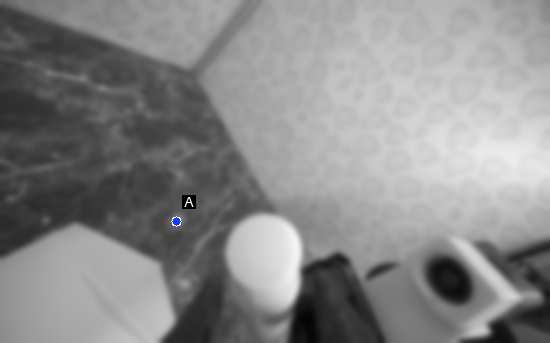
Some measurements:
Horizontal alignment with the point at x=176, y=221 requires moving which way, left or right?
Left
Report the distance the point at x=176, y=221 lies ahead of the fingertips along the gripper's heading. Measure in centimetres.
Around 21.3 cm
